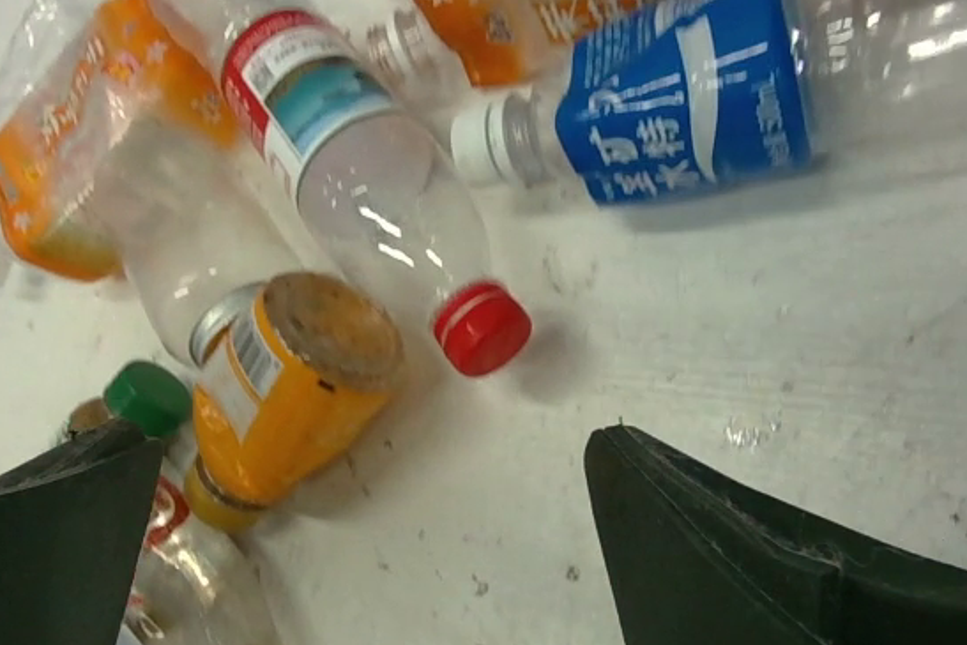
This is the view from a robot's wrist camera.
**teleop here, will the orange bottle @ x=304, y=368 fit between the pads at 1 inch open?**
Nope.

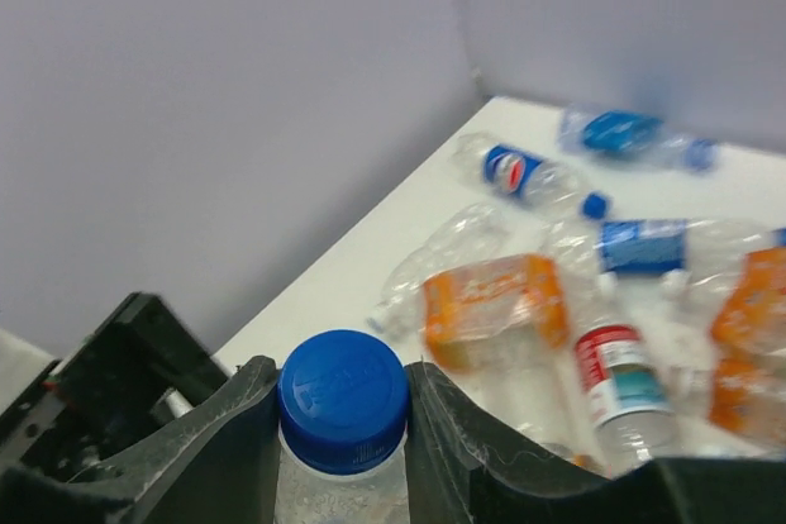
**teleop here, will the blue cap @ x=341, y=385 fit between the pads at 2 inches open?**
Yep.

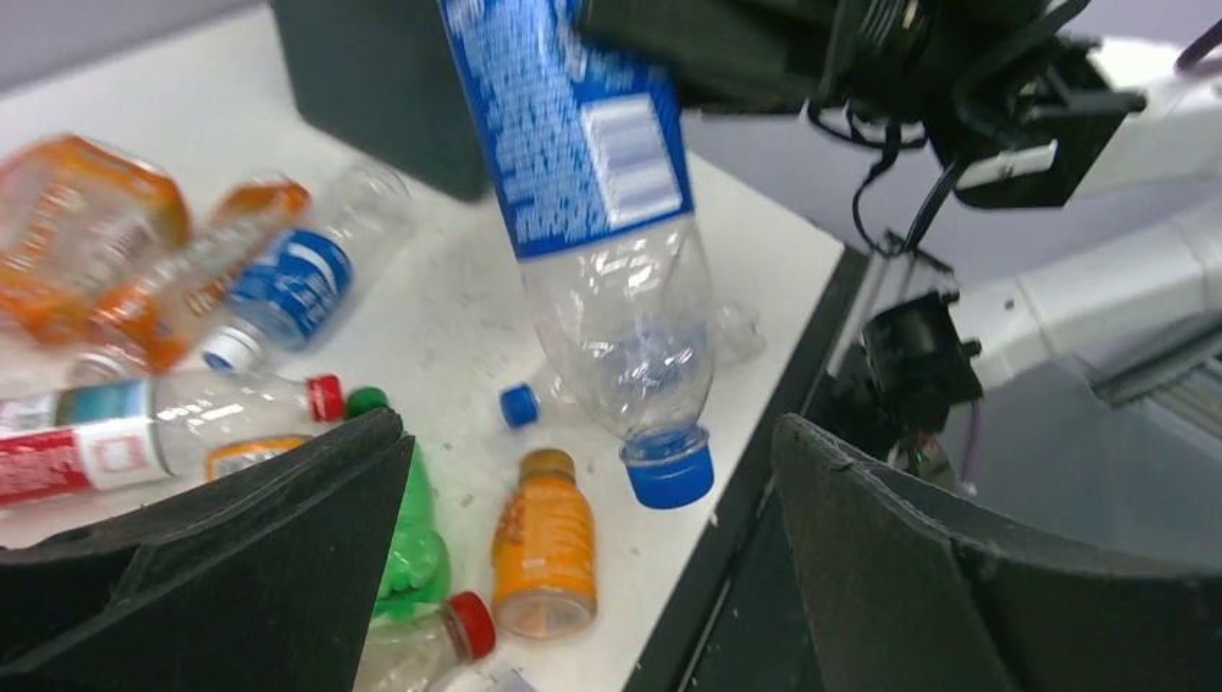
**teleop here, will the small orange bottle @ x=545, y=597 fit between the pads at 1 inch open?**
Nope.

